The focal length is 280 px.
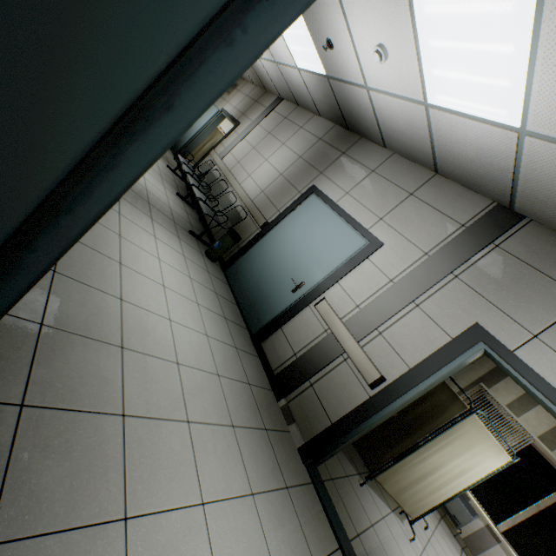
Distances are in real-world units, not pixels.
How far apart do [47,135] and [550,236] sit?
3.66 meters

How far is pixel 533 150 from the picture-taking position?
2213mm

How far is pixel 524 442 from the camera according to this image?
546 cm

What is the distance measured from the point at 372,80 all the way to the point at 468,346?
3.15m

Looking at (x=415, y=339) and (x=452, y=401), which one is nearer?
(x=415, y=339)

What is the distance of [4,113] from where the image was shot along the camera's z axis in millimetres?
390

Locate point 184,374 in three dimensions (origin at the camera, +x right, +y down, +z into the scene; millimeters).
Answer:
(-772, 801, 2299)

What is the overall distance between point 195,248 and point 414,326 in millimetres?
3437

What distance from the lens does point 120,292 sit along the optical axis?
2.35m

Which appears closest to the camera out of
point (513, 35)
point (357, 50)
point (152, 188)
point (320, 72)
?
point (513, 35)

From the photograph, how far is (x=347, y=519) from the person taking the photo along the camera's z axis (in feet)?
9.20

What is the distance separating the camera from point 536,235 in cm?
269

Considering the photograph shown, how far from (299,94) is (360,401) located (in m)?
5.79

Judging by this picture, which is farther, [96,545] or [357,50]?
[357,50]

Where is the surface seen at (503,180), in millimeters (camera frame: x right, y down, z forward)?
(2189, -949, 2699)

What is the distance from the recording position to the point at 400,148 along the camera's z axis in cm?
386

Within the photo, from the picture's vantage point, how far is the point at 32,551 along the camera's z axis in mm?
1000

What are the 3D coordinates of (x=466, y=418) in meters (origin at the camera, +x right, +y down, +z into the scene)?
(2.37, 1.76, 3.48)

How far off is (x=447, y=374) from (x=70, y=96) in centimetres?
316

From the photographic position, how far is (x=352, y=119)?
449cm

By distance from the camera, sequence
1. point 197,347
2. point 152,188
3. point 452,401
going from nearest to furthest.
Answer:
point 197,347 < point 452,401 < point 152,188

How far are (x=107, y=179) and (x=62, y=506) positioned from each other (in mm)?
1400

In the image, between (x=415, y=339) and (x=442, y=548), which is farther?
(x=442, y=548)
